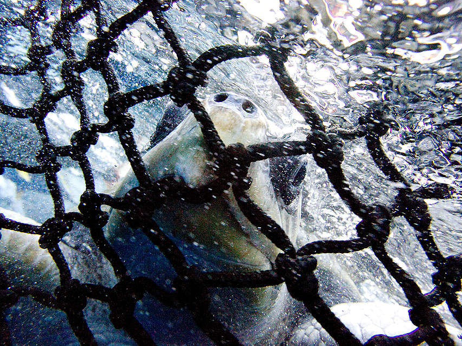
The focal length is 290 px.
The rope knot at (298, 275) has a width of 2 cm.
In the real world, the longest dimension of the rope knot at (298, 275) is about 3 cm.
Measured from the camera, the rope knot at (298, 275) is 17 cm away.
